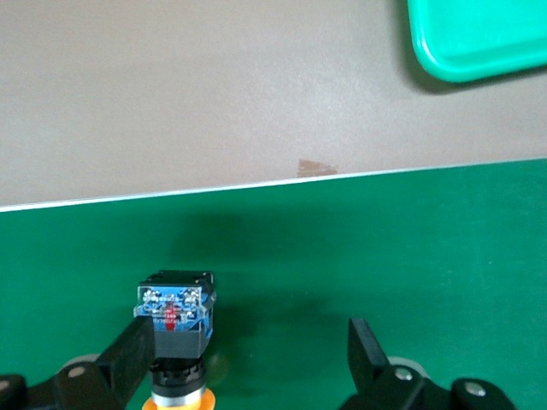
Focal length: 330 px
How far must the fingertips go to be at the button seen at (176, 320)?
About 1.5 in.
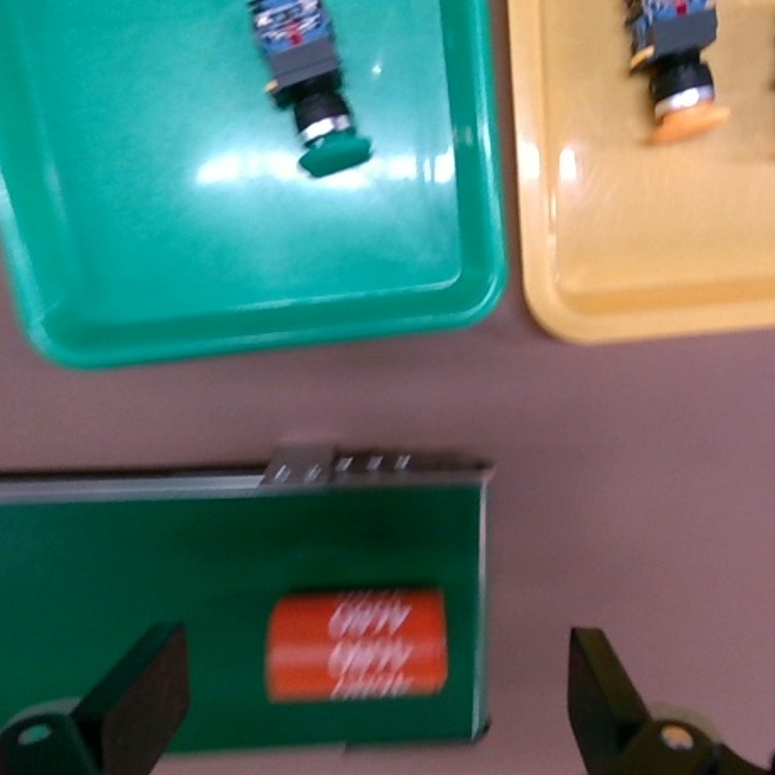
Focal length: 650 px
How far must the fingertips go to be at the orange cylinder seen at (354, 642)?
About 6.4 in.
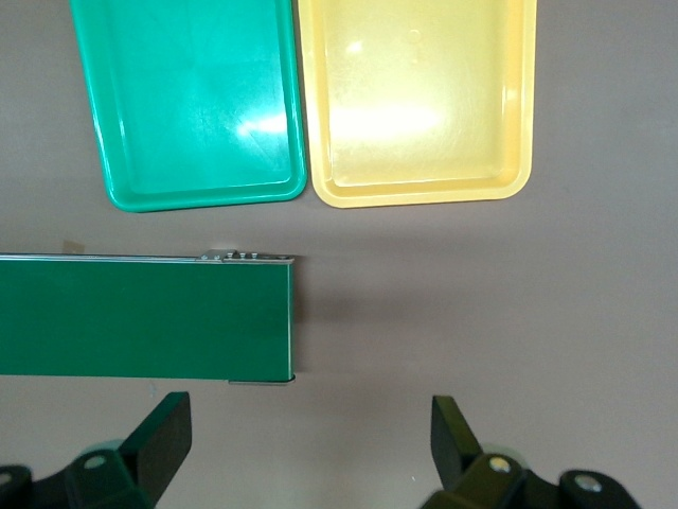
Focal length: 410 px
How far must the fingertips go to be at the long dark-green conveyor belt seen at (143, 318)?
About 15.9 in.
